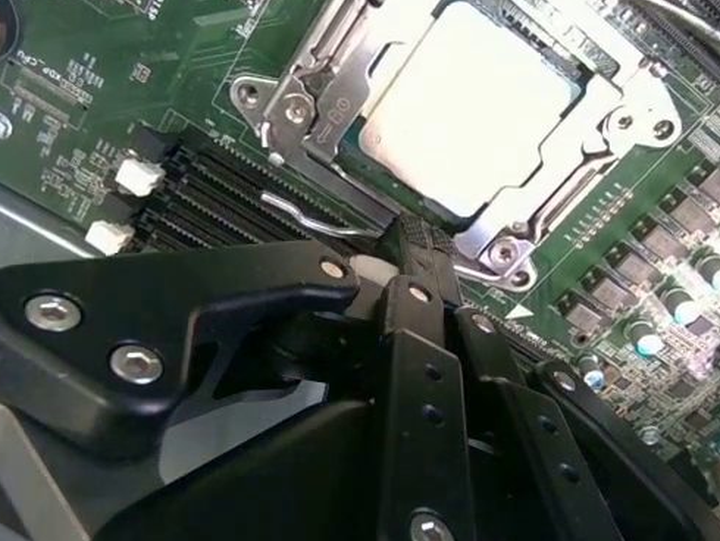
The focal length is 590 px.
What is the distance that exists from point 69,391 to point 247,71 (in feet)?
0.350

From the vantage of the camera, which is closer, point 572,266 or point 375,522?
point 375,522

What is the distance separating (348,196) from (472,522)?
0.362 ft

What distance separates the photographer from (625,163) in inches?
6.20

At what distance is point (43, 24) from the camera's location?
146 millimetres

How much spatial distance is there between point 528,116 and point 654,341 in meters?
0.083

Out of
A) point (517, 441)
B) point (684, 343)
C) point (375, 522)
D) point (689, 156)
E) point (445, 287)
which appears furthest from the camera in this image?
point (684, 343)

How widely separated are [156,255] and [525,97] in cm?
9.8

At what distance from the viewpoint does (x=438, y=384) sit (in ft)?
0.293

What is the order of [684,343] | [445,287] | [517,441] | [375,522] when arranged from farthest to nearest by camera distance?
[684,343] → [445,287] → [517,441] → [375,522]

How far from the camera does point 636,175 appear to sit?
159 millimetres

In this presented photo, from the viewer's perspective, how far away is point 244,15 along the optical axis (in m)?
0.143

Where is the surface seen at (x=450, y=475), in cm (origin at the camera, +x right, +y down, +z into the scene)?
(1.1, 2.6, 7.2)

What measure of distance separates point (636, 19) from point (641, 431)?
139 mm

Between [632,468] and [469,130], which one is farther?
[469,130]

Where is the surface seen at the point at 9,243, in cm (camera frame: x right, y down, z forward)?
(-9.7, -0.8, 16.3)

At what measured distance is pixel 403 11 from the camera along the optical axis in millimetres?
135

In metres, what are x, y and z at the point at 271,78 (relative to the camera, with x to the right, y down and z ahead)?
(-0.023, -0.049, 0.151)

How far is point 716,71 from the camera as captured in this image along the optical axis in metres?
0.141

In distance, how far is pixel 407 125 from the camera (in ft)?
0.483

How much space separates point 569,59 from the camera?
0.463ft

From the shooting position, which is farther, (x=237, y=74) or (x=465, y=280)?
(x=465, y=280)

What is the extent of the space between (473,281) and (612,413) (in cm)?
7.1
